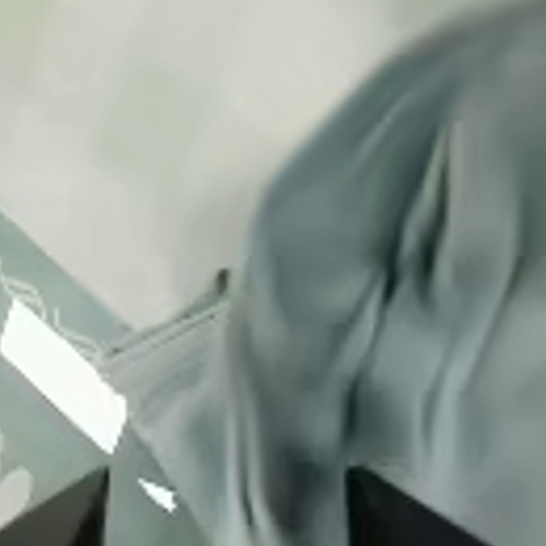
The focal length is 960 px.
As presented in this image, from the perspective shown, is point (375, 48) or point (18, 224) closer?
point (375, 48)

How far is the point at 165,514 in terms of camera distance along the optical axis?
330mm

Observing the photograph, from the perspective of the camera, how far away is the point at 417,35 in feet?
0.847

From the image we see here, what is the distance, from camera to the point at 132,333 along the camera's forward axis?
0.334 m

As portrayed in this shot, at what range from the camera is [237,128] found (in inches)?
11.79

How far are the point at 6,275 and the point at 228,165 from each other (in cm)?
12.3

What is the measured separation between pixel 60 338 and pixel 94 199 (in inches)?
2.18

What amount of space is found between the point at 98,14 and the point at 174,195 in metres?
0.072

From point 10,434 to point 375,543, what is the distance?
24.2cm

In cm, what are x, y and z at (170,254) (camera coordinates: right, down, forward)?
(-3.4, -0.6, 32.1)

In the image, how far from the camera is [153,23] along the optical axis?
0.319 metres

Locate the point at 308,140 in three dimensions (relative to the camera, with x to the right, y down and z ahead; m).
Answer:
(0.010, -0.038, 0.282)

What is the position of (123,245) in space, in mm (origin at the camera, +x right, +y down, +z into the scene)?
(-52, -10, 334)

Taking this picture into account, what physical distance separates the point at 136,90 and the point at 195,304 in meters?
0.076

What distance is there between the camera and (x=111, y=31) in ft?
1.088

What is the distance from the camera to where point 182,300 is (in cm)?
31.8

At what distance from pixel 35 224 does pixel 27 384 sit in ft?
0.205

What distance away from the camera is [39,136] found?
359 mm

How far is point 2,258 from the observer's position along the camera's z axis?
14.89 inches

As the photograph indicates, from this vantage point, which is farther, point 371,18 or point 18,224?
point 18,224
